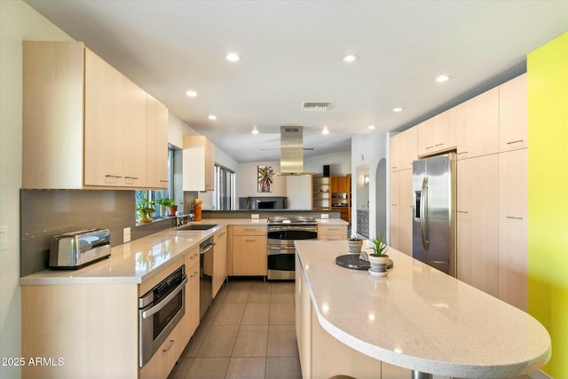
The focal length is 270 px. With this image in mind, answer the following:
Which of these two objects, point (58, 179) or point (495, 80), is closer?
point (58, 179)

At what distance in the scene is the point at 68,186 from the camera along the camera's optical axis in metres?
1.49

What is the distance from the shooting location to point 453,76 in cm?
250

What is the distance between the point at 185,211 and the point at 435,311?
3.76m

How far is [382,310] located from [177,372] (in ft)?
5.92

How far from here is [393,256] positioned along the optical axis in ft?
6.51

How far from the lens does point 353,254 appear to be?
189cm

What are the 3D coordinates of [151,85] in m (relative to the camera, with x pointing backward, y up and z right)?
(-2.68, 1.03, -1.32)

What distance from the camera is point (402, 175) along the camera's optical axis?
4.11m

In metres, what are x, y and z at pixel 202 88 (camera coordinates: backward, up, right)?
(-2.76, 1.03, -0.83)

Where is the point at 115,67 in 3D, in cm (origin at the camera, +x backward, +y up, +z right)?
(-230, 104, -143)

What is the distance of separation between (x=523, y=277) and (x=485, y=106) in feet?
4.91

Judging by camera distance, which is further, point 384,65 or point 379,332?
point 384,65

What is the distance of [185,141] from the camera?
13.0ft

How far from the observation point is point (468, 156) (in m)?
2.71

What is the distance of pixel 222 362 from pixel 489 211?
2.65 meters

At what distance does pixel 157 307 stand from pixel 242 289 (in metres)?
2.34

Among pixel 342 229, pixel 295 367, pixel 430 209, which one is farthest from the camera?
pixel 342 229

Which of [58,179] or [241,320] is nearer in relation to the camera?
[58,179]

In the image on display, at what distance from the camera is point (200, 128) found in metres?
4.45

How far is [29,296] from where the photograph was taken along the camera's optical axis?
1462mm

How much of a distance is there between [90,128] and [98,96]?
8.2 inches

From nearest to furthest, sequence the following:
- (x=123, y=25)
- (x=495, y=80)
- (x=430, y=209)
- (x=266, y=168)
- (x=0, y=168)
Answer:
1. (x=0, y=168)
2. (x=123, y=25)
3. (x=495, y=80)
4. (x=430, y=209)
5. (x=266, y=168)
